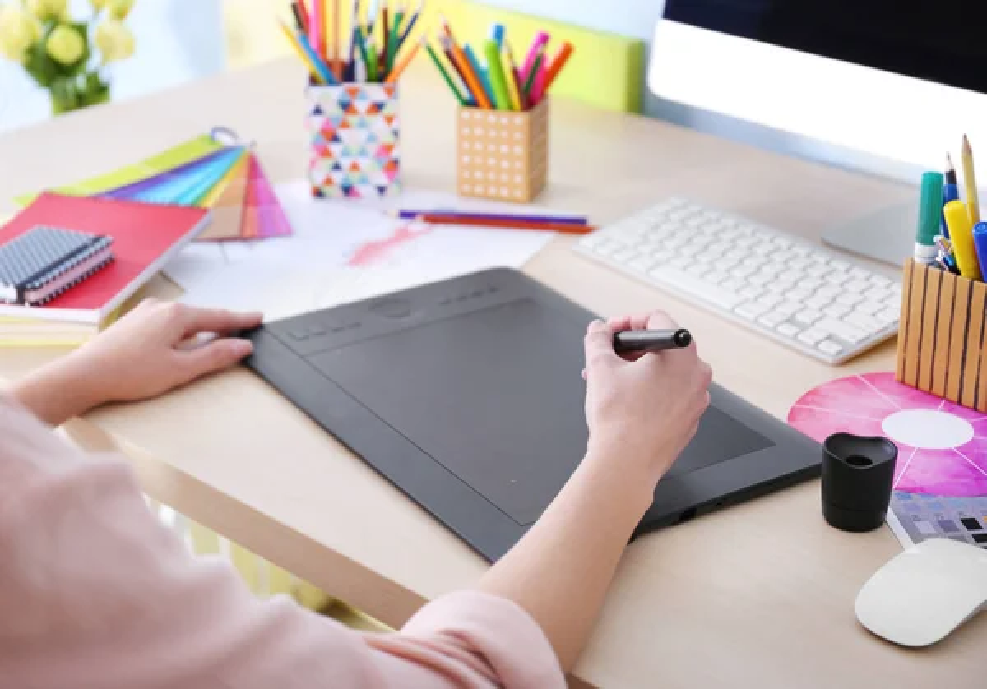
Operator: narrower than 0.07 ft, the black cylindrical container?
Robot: no
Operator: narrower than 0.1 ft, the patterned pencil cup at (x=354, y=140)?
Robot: no
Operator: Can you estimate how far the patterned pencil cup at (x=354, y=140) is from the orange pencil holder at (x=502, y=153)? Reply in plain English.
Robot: Taking depth into account, the orange pencil holder at (x=502, y=153) and the patterned pencil cup at (x=354, y=140) are 0.4 ft apart.
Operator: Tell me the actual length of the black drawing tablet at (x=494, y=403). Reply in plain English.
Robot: Taking its longest dimension, the black drawing tablet at (x=494, y=403) measures about 1.4 ft.
